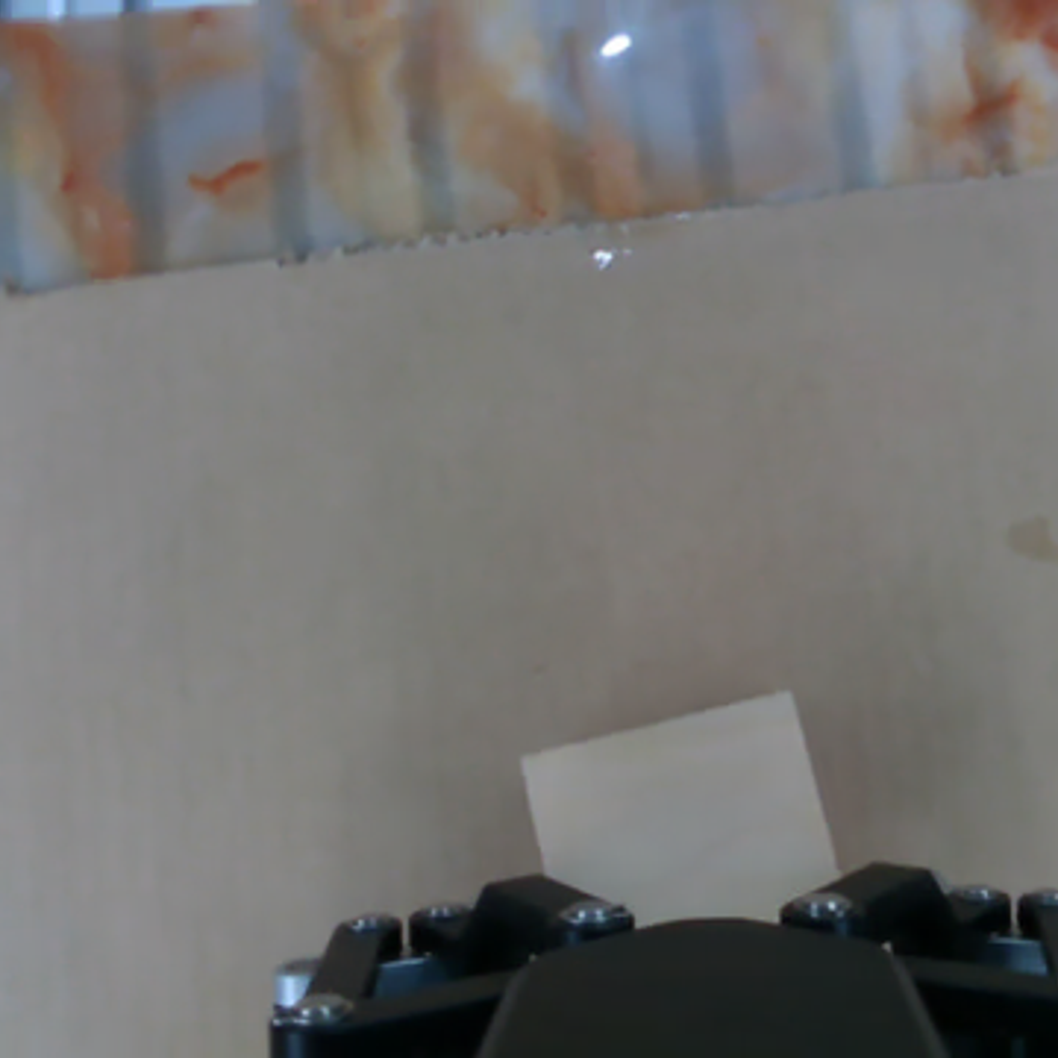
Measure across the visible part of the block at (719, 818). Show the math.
Actual size ~ 6.1 cm
Endpoints: (541, 863), (817, 794)
Size in pixels = sqrt((817 - 541)**2 + (863 - 794)**2) = 284 px
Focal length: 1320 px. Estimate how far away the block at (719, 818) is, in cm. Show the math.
Depth = focal length * actual size / size in pixels = 1320 * 6.1 / 284 = 28.4 cm
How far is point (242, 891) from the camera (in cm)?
33.8
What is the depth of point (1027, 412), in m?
0.360
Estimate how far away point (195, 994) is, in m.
0.334
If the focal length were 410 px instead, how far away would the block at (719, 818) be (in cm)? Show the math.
Depth = focal length * actual size / size in pixels = 410 * 6.1 / 284 = 8.8 cm
